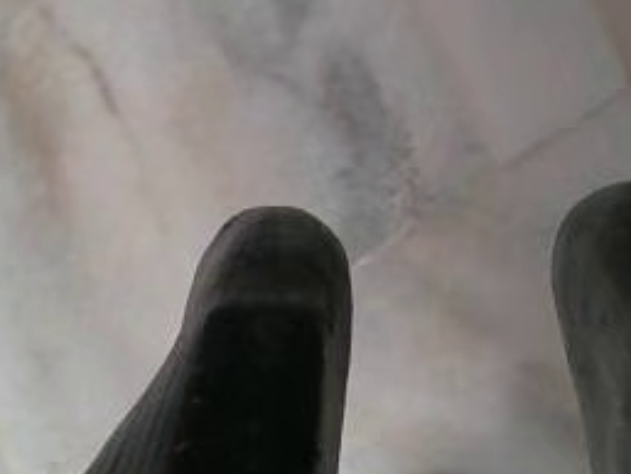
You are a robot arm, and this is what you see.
Give the depth of pixel (92,379) relative to the camera.

679 millimeters

Give the depth of pixel (465,124) relative to the camera.

680 millimeters

Give the depth of pixel (408,232) relative to the camera.

676 millimeters

Give the depth of pixel (588,293) relative to the camera.

93 millimeters

Give the depth of pixel (477,391) relative to the camera.

666 millimeters

Give the depth of pixel (227,52) relative to the camera.

692 millimeters

